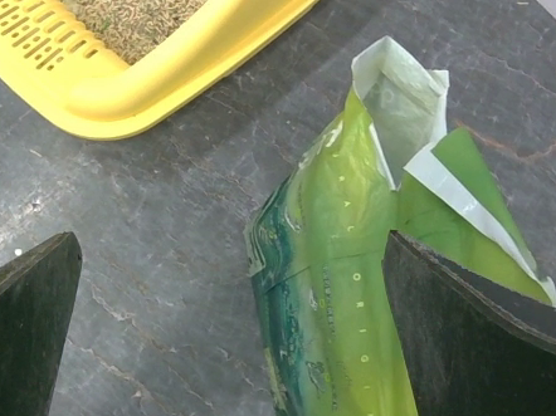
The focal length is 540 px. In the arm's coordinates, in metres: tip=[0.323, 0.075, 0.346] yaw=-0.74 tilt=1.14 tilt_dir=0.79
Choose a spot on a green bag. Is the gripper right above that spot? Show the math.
Green bag: at (327, 293)
Spot straight below the gripper: (199, 296)
Offset right in the picture: about 0.064 m
Offset up in the picture: about -0.006 m
Picture right, in the arm's axes = (cos(yaw), sin(yaw)) = (cos(-0.74), sin(-0.74)) = (0.738, -0.674)
Picture up, in the arm's axes = (-sin(yaw), cos(yaw)) = (0.674, 0.738)
Move = offset right * picture right + offset up * picture up = 0.064 * (0.738, -0.674) + (-0.006) * (0.674, 0.738) = (0.043, -0.048) m
New position = tip + move = (0.323, 0.075) + (0.043, -0.048) = (0.366, 0.027) m
Distance to move = sqrt(0.043^2 + (-0.048)^2) = 0.064 m
Lined up (within 0.02 m)? 0.064 >= 0.02, so no
